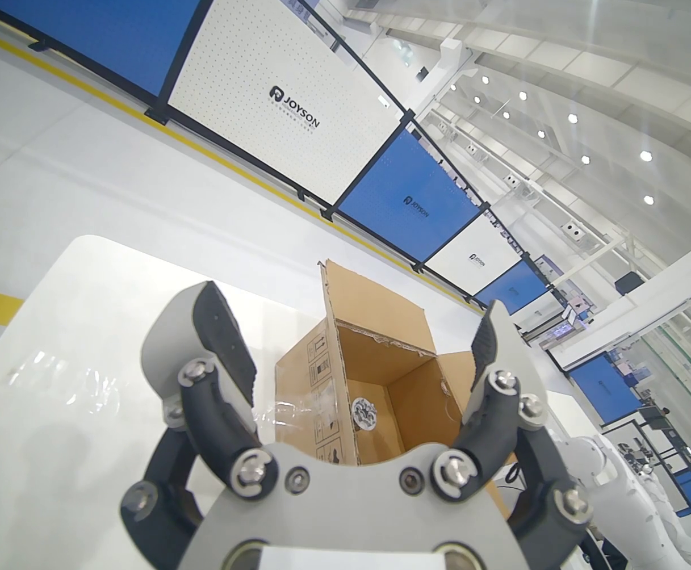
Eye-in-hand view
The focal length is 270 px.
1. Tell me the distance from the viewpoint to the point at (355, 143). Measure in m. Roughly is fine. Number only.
2.27
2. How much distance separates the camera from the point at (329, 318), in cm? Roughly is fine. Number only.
41
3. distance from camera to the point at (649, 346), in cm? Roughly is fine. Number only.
456
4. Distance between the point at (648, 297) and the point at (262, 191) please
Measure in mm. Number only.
6447
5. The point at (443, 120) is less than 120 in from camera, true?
No.
